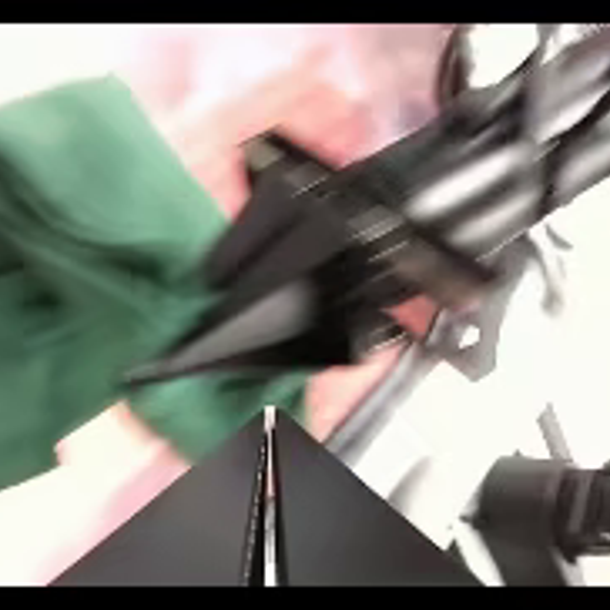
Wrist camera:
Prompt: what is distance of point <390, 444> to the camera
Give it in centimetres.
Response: 70cm.

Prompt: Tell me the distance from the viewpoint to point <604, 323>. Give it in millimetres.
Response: 1000mm.

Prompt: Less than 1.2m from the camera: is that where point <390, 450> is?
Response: Yes.

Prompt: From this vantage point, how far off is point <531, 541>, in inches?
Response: 28in.

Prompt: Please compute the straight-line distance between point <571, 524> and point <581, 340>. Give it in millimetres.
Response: 332mm.

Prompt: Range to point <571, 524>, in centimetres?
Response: 67cm.

